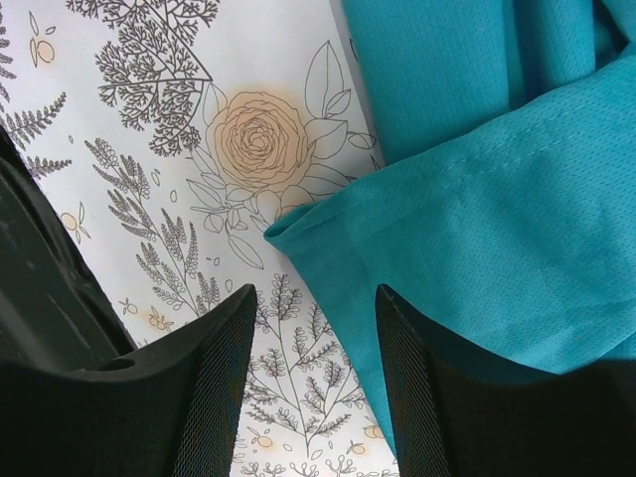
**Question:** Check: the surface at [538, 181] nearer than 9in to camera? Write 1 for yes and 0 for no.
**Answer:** 1

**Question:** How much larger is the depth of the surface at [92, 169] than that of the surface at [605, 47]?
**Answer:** Just about 2.3in.

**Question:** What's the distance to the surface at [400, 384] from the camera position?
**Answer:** It's 4.0in away.

